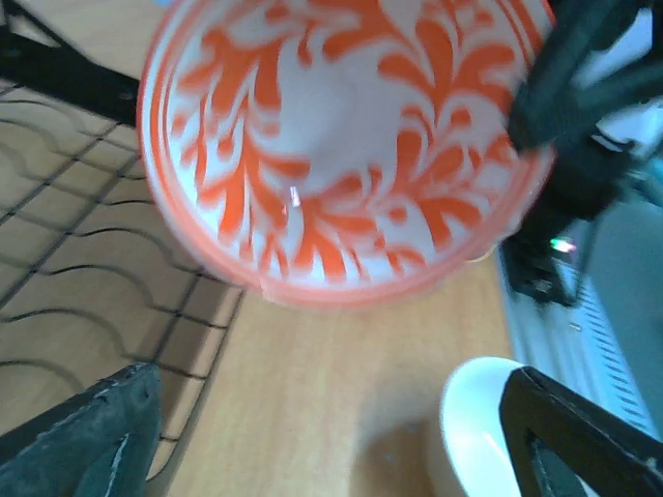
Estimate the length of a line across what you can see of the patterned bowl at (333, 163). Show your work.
Actual size ≈ 12.2 cm
Edge pixels: (143, 153), (552, 153)
Apparent size = 552 - 143 = 409 px
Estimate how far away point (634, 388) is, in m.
0.382
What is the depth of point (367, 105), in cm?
13.9
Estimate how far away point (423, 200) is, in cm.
14.0
